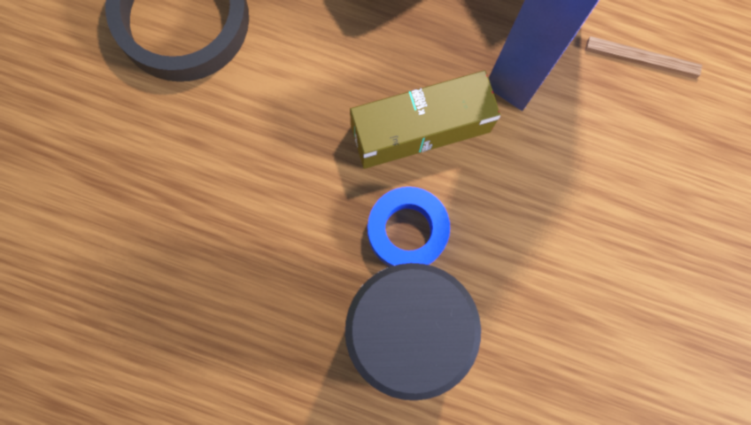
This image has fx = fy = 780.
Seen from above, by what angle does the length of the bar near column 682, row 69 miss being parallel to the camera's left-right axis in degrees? 15
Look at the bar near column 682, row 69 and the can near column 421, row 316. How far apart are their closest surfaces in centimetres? 20.6
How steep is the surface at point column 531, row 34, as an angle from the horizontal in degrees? 90
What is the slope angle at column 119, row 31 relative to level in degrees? 1
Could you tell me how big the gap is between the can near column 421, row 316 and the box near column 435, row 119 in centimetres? 8.0
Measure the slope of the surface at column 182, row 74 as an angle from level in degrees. 90
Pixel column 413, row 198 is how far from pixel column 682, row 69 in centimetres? 21.7
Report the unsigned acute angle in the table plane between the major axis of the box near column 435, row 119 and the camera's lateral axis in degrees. 17
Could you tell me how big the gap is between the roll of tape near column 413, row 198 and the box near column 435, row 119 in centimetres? 2.3
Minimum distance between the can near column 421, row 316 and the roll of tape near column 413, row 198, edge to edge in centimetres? 0.6
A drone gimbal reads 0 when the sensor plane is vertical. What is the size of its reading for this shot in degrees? 80
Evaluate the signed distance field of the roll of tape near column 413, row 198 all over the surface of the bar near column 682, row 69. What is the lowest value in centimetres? 15.8
